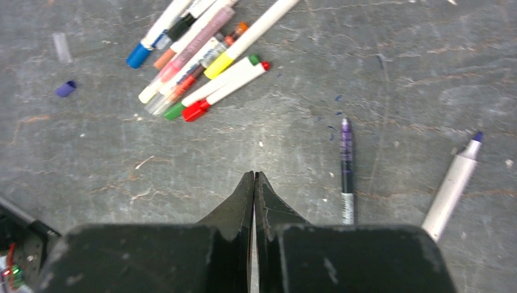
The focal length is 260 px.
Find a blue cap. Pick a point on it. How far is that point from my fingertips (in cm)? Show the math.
Where the fingertips would meet: pixel (254, 177), depth ≈ 15.0 cm
Blue cap: pixel (141, 53), depth ≈ 29.8 cm
Forward = object depth − fingertip depth = 29.8 − 15.0 = 14.8 cm
Right of the fingertips ≈ -13.0 cm
Down from the fingertips ≈ -12.4 cm
Straight-line distance = √(forward² + right² + down²) = √(14.8² + (-13.0)² + (-12.4)²) = 23.3 cm
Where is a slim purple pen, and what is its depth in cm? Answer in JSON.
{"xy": [347, 172], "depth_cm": 22.1}
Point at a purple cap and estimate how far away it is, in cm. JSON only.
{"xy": [65, 90], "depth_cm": 36.1}
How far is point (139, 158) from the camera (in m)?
0.324
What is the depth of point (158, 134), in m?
0.310
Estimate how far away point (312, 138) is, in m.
0.239
